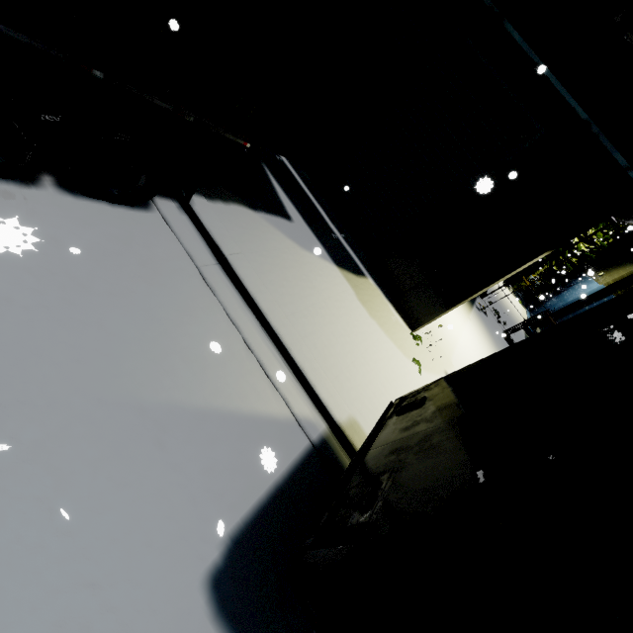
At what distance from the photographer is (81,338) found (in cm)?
317

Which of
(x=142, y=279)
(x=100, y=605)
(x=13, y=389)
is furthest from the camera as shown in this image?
(x=142, y=279)

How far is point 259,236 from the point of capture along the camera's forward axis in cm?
575

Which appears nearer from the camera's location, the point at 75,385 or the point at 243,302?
the point at 75,385

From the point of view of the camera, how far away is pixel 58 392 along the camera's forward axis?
2.82m

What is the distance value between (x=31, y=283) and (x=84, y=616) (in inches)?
113

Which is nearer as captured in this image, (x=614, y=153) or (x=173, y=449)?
(x=173, y=449)

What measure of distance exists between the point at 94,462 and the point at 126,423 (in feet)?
1.29

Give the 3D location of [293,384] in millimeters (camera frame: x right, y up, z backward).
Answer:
(-341, -995, -4648)

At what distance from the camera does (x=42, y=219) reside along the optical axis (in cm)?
354

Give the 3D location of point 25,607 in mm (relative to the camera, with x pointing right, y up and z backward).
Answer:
(-1932, -1932, -2100)

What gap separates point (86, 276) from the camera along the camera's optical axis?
353 cm

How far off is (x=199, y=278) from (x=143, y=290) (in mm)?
862

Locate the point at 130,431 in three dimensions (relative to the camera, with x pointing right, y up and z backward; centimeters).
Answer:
(-178, -110, -303)

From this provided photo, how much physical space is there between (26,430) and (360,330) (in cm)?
509

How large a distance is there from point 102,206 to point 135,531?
380 cm

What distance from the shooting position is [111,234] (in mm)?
4023

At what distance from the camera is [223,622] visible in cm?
275

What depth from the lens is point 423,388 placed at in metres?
3.92

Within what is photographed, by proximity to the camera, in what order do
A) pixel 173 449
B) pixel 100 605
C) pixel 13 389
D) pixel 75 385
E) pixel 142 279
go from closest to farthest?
pixel 100 605
pixel 13 389
pixel 75 385
pixel 173 449
pixel 142 279

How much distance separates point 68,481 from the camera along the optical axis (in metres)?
2.56

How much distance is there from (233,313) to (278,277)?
1200 mm

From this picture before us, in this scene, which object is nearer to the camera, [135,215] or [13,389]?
[13,389]
